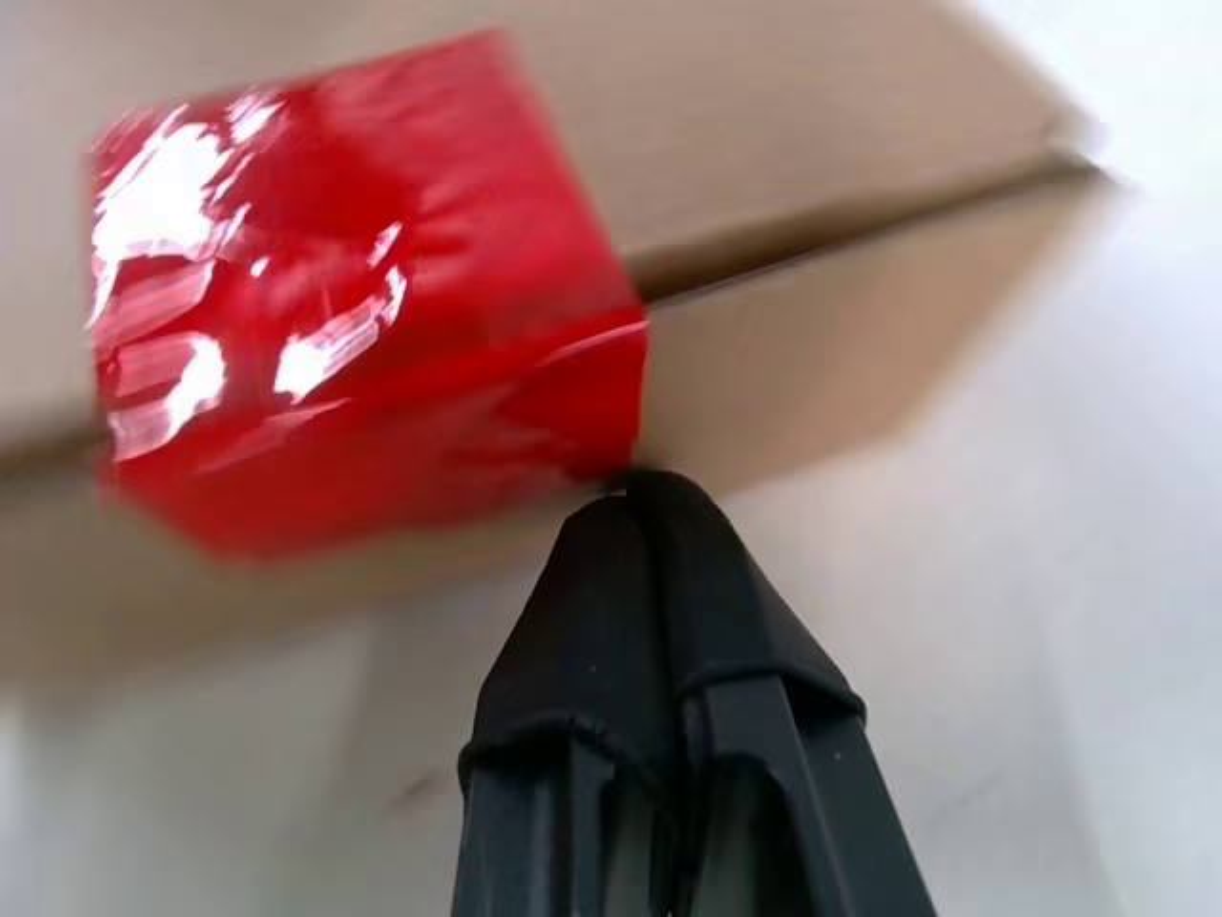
> For a two-finger grasp, how wide is the red tape seen at <367, 323>?
1) 11.8 inches 2) 3.3 inches 3) 6.2 inches 4) 1.7 inches
4
